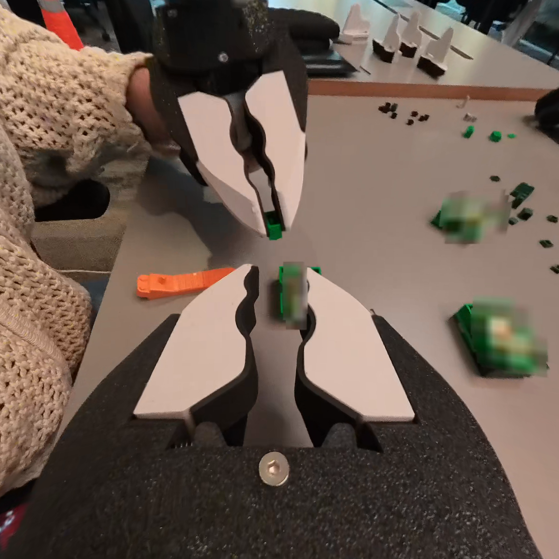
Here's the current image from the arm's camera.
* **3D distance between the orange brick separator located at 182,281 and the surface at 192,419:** 15.1 cm
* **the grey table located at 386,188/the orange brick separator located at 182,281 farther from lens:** the grey table
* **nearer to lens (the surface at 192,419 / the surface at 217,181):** the surface at 192,419
